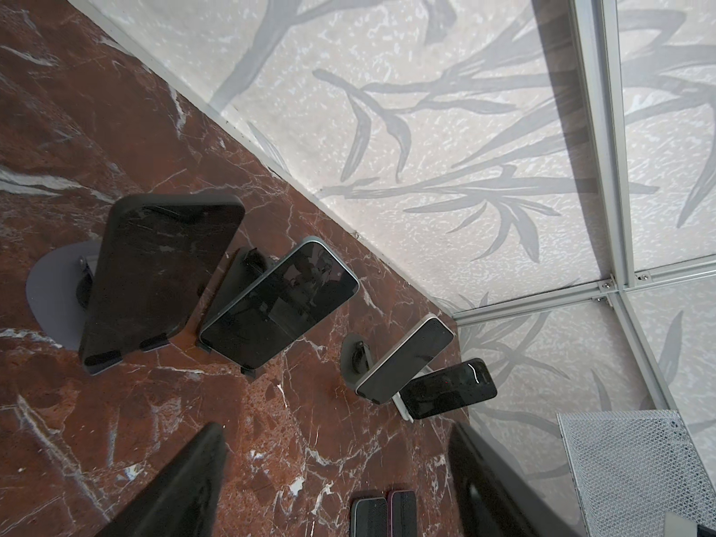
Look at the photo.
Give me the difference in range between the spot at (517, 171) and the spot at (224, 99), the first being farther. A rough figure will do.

0.10 meters

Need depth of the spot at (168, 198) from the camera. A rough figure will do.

0.14 meters

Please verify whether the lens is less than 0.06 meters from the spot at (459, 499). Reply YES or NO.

NO

